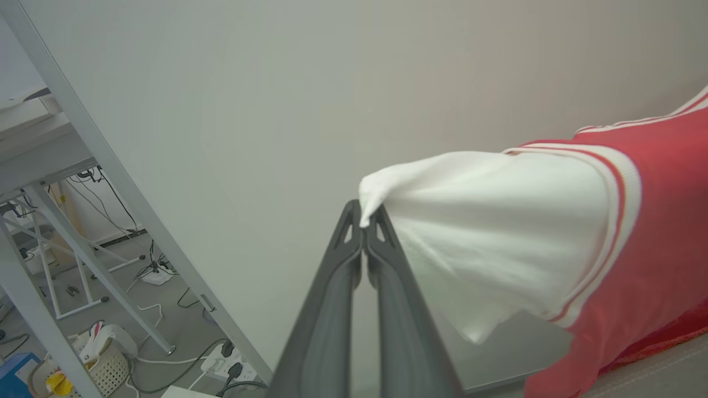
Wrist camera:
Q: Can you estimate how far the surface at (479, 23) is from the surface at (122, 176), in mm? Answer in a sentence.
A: The estimated distance from the surface at (479, 23) to the surface at (122, 176) is 375 mm.
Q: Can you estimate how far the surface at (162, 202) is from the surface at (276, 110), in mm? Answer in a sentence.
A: The estimated distance from the surface at (162, 202) to the surface at (276, 110) is 164 mm.
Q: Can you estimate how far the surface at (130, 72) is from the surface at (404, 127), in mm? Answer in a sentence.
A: The estimated distance from the surface at (130, 72) to the surface at (404, 127) is 257 mm.
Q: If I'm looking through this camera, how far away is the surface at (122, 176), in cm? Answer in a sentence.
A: The camera sees the surface at (122, 176) at a depth of 27.5 cm.
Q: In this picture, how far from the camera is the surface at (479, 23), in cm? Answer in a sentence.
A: The surface at (479, 23) lies at roughly 22.6 cm from the camera.
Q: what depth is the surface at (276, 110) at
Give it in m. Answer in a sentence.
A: The surface at (276, 110) appears at a camera distance of 0.253 m.
